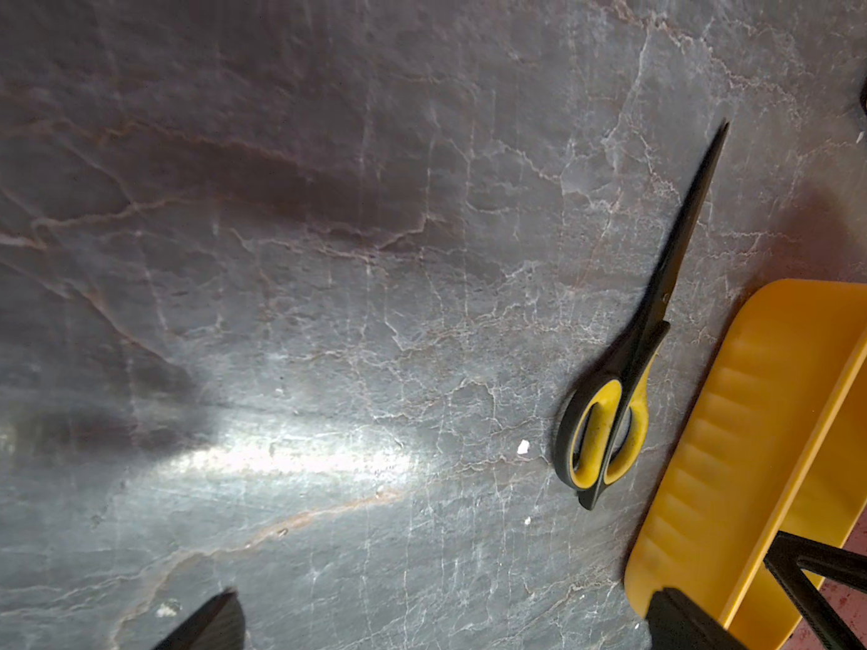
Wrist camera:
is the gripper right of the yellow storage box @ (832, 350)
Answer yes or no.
No
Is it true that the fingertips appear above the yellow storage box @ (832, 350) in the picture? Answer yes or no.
No.
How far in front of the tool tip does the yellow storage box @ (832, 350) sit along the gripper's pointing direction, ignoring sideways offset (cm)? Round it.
Approximately 12 cm.
